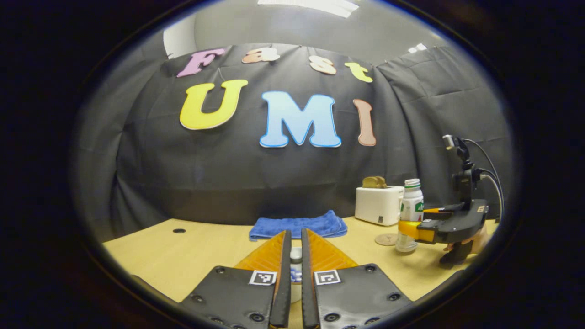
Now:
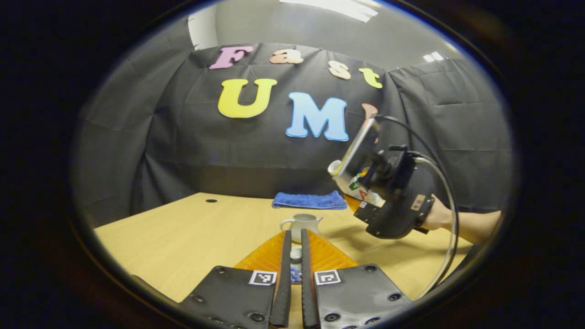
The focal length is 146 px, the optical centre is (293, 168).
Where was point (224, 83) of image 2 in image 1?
[188, 90]
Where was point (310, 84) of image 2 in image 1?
[288, 81]
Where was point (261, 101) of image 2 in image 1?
[228, 106]
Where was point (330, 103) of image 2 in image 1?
[314, 101]
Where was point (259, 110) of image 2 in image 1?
[226, 117]
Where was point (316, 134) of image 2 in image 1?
[299, 141]
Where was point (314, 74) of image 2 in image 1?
[292, 70]
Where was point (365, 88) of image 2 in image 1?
[354, 83]
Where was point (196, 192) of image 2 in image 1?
[168, 218]
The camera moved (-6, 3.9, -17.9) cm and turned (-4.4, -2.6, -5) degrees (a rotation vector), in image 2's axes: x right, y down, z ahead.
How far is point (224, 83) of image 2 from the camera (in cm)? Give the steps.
Same point in image 1: (188, 90)
Lens distortion: too large to triangulate
Depth ~ 70.5 cm
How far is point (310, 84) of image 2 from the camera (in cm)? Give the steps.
Same point in image 1: (288, 81)
Lens distortion: too large to triangulate
Depth ~ 79.5 cm
